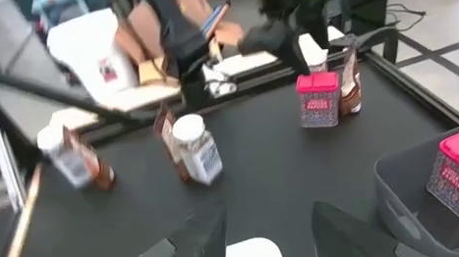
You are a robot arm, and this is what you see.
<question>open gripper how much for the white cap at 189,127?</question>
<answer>About 4.5 centimeters.</answer>
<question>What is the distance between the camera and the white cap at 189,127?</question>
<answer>Estimated at 45.9 centimeters.</answer>
